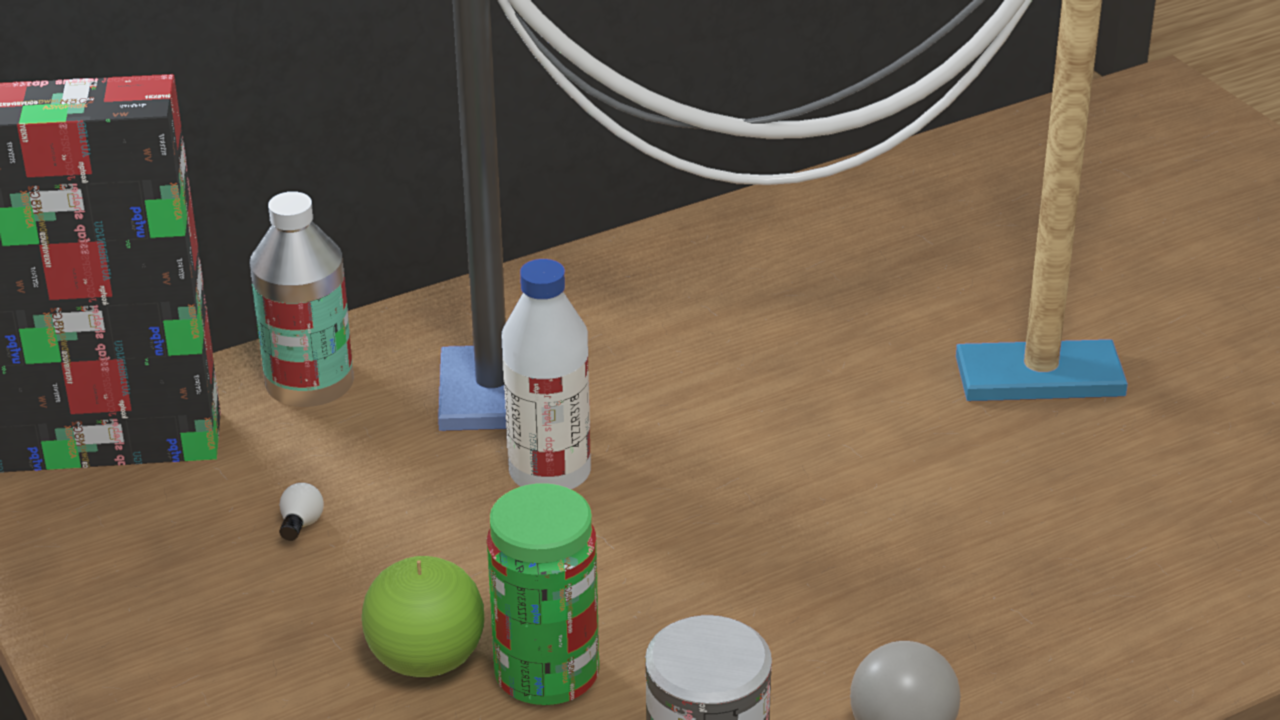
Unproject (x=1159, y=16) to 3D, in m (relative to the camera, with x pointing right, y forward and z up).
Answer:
(0.836, 3.875, 0.553)

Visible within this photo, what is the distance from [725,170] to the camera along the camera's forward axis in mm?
2245

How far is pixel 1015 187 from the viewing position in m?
2.029

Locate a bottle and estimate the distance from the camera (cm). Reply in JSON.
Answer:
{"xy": [546, 382], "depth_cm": 164.8}

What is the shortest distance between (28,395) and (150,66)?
1.062 ft

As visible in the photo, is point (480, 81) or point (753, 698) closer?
point (753, 698)

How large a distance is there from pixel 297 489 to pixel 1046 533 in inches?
20.44

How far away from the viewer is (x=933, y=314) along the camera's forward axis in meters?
1.880

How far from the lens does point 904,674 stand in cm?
146.2

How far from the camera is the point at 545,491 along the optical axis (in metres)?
1.495

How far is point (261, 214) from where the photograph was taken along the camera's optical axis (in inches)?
79.18

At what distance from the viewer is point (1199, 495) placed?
1.699m

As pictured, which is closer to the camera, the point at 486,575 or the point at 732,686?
the point at 732,686

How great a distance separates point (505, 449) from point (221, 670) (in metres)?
0.288

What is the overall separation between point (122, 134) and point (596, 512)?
415 millimetres

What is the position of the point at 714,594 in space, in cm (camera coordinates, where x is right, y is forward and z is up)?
(5.0, 161.9, -15.8)

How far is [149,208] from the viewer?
1611 mm

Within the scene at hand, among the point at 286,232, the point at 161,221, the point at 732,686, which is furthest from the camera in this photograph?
the point at 286,232

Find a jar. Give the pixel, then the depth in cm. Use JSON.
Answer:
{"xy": [543, 594], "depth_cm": 147.2}
